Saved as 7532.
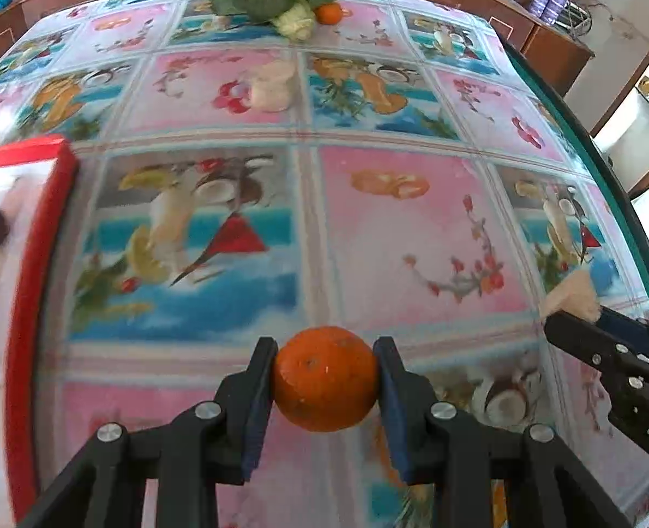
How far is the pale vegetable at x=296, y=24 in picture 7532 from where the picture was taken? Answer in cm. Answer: 26.6
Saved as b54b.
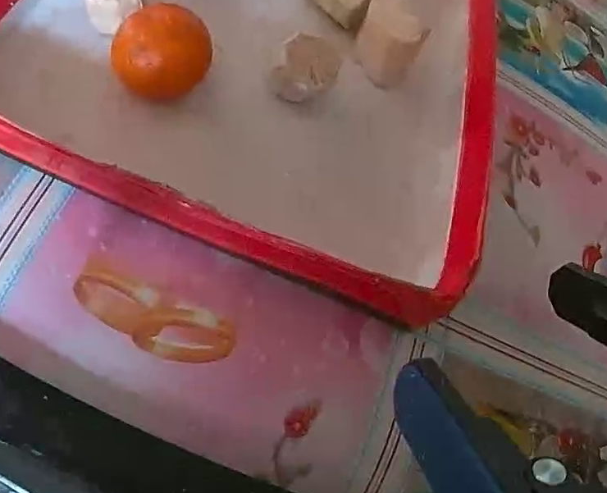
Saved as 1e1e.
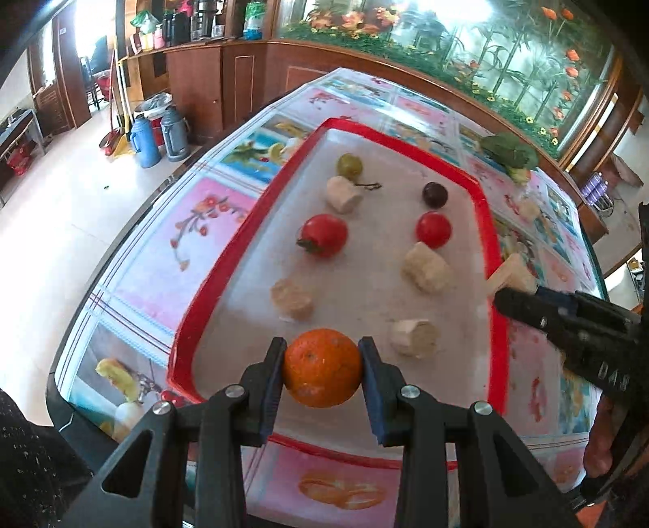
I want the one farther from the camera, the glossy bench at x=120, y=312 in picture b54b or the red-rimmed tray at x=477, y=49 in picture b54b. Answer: red-rimmed tray
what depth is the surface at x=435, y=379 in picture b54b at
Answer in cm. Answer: 10.3
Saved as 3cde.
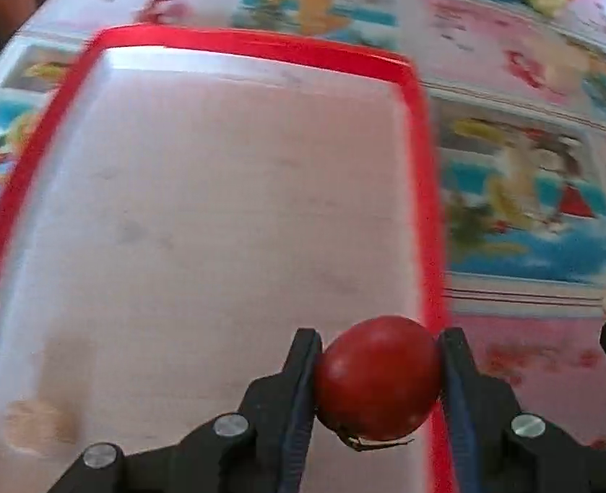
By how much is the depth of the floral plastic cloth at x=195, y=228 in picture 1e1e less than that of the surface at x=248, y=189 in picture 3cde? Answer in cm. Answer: 4.8
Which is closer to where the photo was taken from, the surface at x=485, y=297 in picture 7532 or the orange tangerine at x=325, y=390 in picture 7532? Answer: orange tangerine at x=325, y=390 in picture 7532
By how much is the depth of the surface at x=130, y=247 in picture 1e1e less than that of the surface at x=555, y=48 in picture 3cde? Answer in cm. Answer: 17.7
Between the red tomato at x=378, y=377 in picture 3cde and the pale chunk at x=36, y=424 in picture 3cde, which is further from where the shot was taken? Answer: pale chunk
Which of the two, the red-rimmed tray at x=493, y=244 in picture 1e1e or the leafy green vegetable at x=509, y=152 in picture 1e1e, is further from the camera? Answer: leafy green vegetable
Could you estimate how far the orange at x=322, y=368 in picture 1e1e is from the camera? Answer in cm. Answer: 9.5
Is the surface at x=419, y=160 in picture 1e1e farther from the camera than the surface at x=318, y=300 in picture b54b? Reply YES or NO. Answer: YES.
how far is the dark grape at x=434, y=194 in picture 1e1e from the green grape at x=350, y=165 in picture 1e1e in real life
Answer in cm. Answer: 8.9
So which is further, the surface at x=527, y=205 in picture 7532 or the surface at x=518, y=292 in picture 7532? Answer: surface at x=527, y=205 in picture 7532
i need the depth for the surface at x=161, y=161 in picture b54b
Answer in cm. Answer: 16.9
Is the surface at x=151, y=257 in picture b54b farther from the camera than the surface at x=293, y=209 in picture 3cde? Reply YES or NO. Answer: NO.
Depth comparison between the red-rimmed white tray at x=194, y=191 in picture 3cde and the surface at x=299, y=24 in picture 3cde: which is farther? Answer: surface at x=299, y=24 in picture 3cde
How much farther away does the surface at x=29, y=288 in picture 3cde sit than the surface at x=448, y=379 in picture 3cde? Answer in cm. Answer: 8.4
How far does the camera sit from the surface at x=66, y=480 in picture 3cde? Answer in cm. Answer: 6.5
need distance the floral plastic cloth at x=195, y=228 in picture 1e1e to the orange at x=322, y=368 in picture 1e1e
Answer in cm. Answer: 14.3
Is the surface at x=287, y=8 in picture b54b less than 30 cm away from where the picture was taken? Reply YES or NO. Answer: YES.
